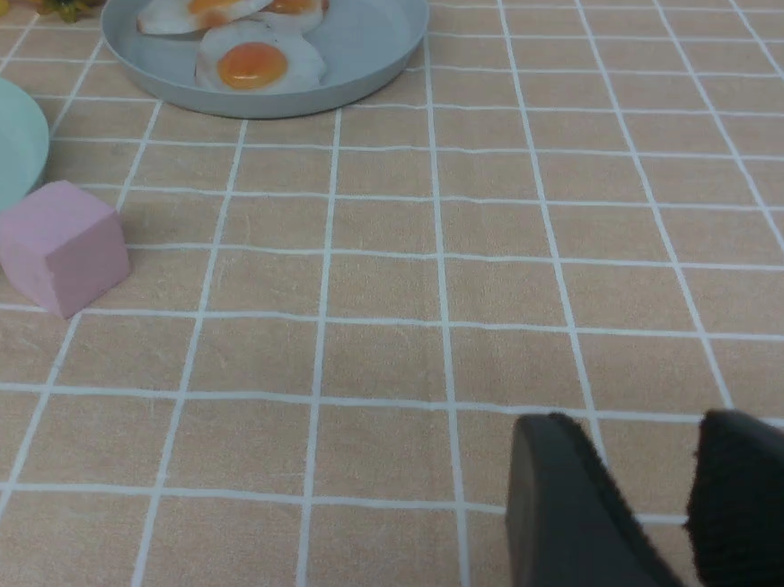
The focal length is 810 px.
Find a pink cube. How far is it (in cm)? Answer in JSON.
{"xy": [58, 235], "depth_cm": 30.1}
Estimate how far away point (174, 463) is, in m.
0.269
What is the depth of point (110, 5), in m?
0.473
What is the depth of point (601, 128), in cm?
40.7
